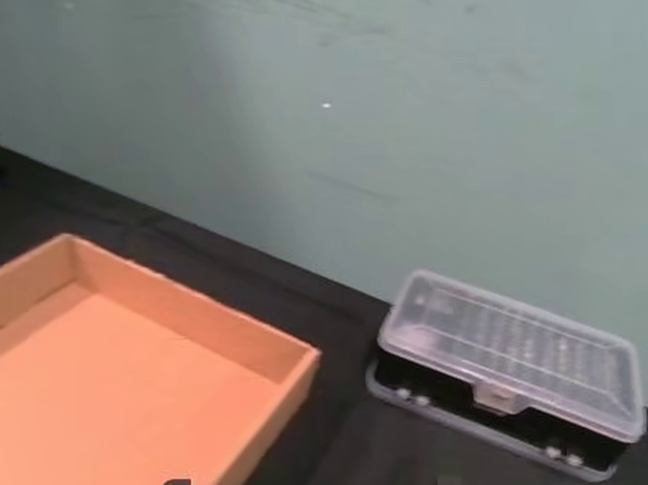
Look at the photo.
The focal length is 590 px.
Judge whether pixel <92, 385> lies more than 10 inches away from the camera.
Yes

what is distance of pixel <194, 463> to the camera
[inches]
12.3 inches

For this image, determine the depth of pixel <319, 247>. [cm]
80.2 centimetres

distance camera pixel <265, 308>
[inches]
17.3 inches

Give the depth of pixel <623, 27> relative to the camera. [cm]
56.8 centimetres

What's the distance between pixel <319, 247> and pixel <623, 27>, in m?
0.409 metres

